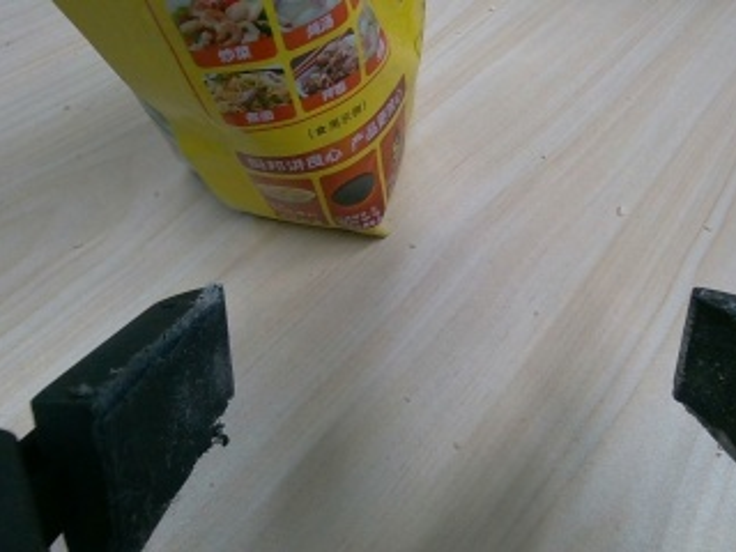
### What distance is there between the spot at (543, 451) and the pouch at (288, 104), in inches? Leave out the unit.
4.0

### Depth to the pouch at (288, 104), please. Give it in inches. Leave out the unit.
4.0

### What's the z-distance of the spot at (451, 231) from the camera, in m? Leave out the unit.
0.160

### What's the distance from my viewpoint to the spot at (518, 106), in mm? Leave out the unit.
192

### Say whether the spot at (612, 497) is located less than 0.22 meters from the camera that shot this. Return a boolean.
True

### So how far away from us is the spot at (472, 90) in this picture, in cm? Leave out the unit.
19.8

